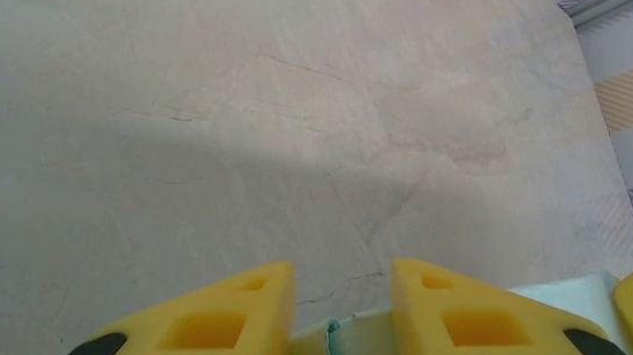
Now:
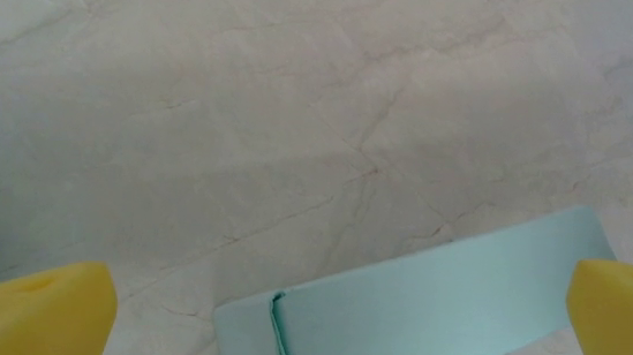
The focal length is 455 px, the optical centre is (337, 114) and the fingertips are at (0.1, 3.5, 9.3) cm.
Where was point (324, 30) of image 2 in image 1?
[359, 94]
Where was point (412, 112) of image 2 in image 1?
[425, 214]
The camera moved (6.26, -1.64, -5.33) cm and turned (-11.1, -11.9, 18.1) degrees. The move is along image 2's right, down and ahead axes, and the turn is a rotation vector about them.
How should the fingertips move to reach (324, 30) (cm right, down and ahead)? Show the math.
In image 1: (359, 94)
Lens distortion: small
With the camera's turn undone = (359, 94) rotated by (11.1, 11.9, -18.1) degrees = (435, -19)
Parallax in x = 435 - 324 = 111 px
Pixels from centre = 435 - 337 = 98 px
Depth = (focal length * move right - pixels from centre * move ahead) / parallax = (455 * 6.26 - 98 * (-5.33)) / 111 = (2848.3 - (-522.34)) / 111 = 3370.64 / 111 = 30.4 cm
Right of the camera = (x - centre x) * depth / focal length = (324 - 337) * 30.4 / 455 = -0.9 cm
Down from the camera = (y - centre y) * depth / focal length = (30 - 114) * 30.4 / 455 = -5.6 cm
From the fingertips = (right, down, depth) - fingertips = (-0.9, -5.6, 30.4) - (0.1, 3.5, 9.3) = (-1.0, -9.1, 21.1) cm
Between the fingers? no
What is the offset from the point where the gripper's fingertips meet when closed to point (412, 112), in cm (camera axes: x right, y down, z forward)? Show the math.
In image 1: (425, 214)
Lens distortion: small
With the camera's turn undone = (425, 214) rotated by (11.1, 11.9, -18.1) degrees = (540, 80)
Parallax in x = 540 - 412 = 128 px
Pixels from centre = 540 - 337 = 203 px
Depth = (focal length * move right - pixels from centre * move ahead) / parallax = (455 * 6.26 - 203 * (-5.33)) / 128 = (2848.3 - (-1081.99)) / 128 = 3930.29 / 128 = 30.7 cm
Right of the camera = (x - centre x) * depth / focal length = (412 - 337) * 30.7 / 455 = 5.1 cm
Down from the camera = (y - centre y) * depth / focal length = (112 - 114) * 30.7 / 455 = -0.1 cm
From the fingertips = (right, down, depth) - fingertips = (5.1, -0.1, 30.7) - (0.1, 3.5, 9.3) = (5.0, -3.6, 21.4) cm
Between the fingers? no
